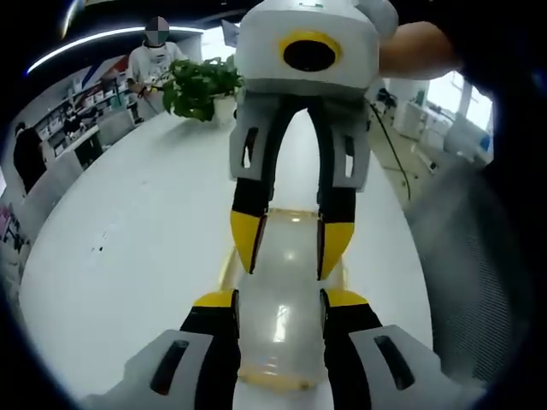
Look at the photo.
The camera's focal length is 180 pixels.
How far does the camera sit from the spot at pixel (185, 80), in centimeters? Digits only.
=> 42.2
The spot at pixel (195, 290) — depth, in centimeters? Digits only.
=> 20.3
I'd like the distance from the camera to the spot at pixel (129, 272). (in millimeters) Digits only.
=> 205
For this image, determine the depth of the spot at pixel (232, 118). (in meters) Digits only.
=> 0.594
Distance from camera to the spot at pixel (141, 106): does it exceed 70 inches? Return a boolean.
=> false
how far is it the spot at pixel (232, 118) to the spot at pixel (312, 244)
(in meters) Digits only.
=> 0.546
